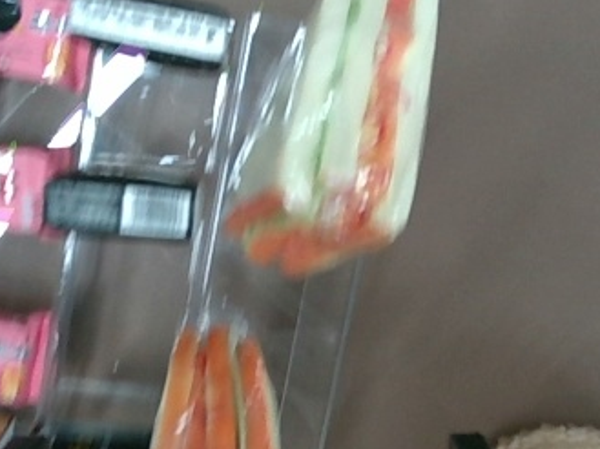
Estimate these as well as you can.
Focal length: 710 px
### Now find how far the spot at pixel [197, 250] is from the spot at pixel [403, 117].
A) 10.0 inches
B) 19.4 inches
A) 10.0 inches

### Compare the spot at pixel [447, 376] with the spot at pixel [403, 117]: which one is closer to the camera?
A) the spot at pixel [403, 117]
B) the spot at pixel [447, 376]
A) the spot at pixel [403, 117]

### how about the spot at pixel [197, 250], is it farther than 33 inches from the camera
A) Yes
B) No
B) No

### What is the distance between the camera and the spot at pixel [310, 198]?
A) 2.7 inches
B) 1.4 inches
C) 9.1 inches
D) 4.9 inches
C) 9.1 inches

